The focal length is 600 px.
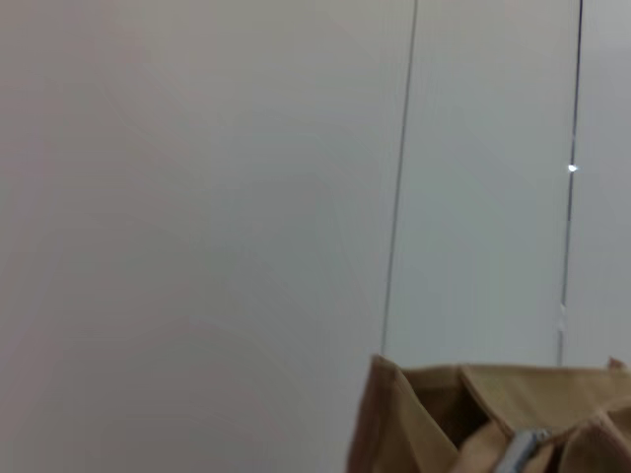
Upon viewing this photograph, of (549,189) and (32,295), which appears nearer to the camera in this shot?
(32,295)

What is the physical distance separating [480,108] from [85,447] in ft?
1.879

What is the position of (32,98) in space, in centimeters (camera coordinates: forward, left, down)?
(40.0, 18.2, -9.3)

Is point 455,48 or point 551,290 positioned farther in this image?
point 551,290

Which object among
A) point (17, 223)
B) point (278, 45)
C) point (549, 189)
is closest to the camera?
point (17, 223)

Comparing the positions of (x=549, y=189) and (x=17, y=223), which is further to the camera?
(x=549, y=189)

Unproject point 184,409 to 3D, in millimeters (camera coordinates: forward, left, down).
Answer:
(464, 95, 131)

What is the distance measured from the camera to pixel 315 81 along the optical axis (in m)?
0.543

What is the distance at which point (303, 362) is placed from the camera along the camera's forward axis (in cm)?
53.9

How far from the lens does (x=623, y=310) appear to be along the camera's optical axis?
2.808ft

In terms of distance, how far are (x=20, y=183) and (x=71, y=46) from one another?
0.100 meters

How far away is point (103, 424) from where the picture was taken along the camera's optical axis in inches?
16.83

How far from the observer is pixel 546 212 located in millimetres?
866

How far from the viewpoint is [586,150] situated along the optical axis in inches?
36.45

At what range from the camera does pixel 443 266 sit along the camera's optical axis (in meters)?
0.687

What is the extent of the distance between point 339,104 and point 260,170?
0.378 feet

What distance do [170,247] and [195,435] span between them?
14.8 cm

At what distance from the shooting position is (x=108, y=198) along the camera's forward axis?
0.428 metres

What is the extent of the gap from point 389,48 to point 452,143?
14.4cm

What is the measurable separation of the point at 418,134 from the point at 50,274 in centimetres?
40.6

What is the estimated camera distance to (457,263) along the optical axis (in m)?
0.709

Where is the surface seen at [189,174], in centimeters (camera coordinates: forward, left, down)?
(46.3, 9.2, -5.0)

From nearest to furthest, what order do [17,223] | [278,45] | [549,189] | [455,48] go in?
[17,223]
[278,45]
[455,48]
[549,189]
